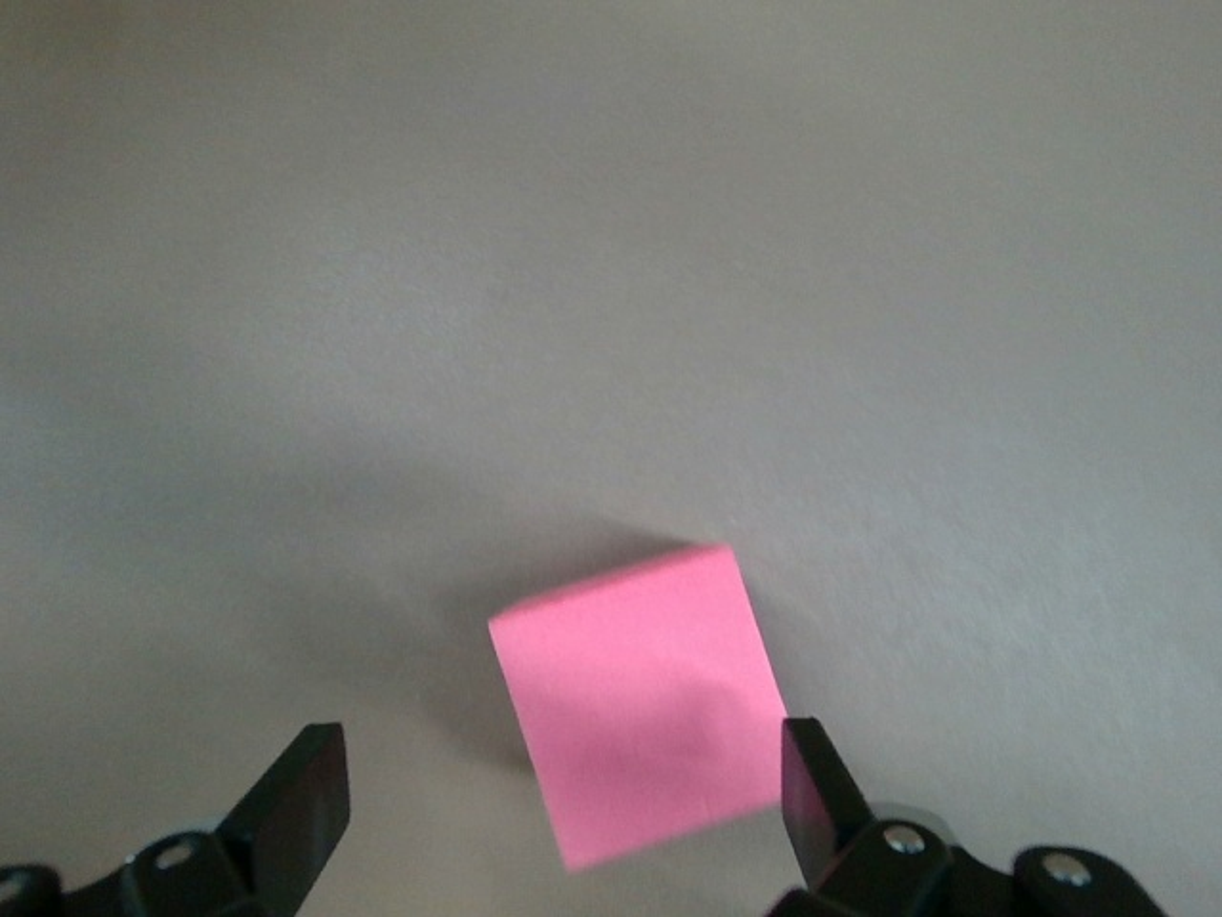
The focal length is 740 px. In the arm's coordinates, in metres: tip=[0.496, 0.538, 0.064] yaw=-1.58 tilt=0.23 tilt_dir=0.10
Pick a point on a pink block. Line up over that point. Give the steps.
Pink block: pixel (638, 673)
Where the gripper would land: (569, 723)
Error right in the image ≈ 0.016 m
Error up in the image ≈ 0.011 m
Image right, in the arm's axes = (cos(yaw), sin(yaw)) = (cos(-1.58), sin(-1.58)) = (-0.009, -1.000)
Image up, in the arm's axes = (-sin(yaw), cos(yaw)) = (1.000, -0.009)
Move = error right × image right + error up × image up = 0.016 × (-0.009, -1.000) + 0.011 × (1.000, -0.009) = (0.011, -0.016) m
New position = tip + move = (0.496, 0.538) + (0.011, -0.016) = (0.507, 0.522) m
Length of the move = √(0.011² + (-0.016)²) = 0.019 m
Already lined up (within 0.02 m)? 0.019 < 0.02, so yes
